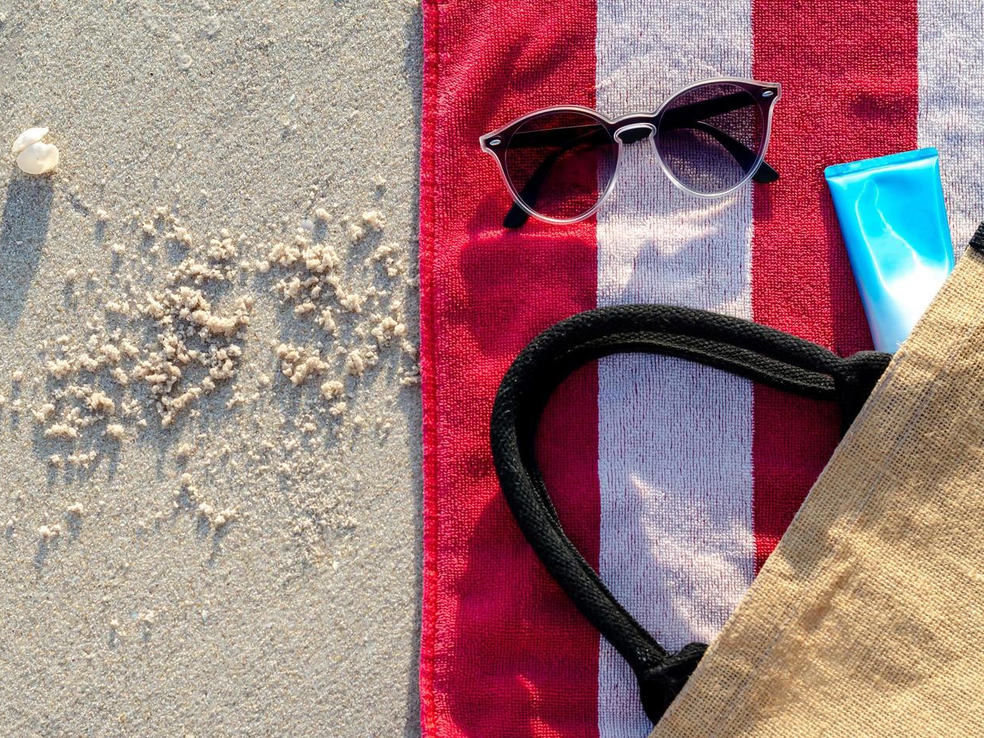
**Question:** I'm curious how wide the blue plastic tube at (893, 238) is. (Unit: mm)
**Answer:** Around 52mm across.

**Question:** Tell me if the bag handle loop at (671, 342) would slide into a 70mm opening without touching the sides. (Y/N)
**Answer:** N

**Question:** Along its longest axis, how long is the sunglasses at (595, 142) in mm?
**Answer:** 135mm end to end.

**Question:** How long is the sunglasses frame at (635, 121), as best you can tell in mm?
**Answer:** 136mm end to end.

**Question:** Checking: how far is the bag handle loop at (671, 342) from my camera right now in mm?
**Answer:** Approximately 553mm.

